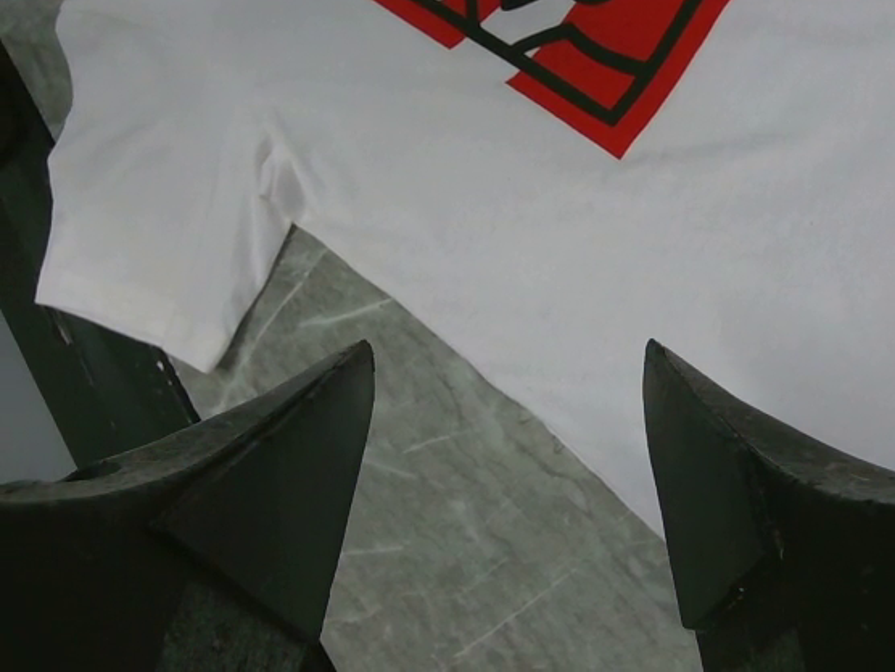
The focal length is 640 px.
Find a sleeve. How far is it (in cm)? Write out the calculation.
Pixel: (166, 232)
Opposite edges: (156, 345), (180, 36)
Size in pixels = √((180 − 156)² + (345 − 36)²) = 310 px
Physical size ≈ 19.1 cm
Depth = focal length × physical size ÷ size in pixels = 640 × 19.1 ÷ 310 = 39.4 cm
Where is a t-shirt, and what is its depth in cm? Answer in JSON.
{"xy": [720, 128], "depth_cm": 25.6}
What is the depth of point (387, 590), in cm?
33.7
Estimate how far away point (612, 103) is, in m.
0.27
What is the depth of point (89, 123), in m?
0.42
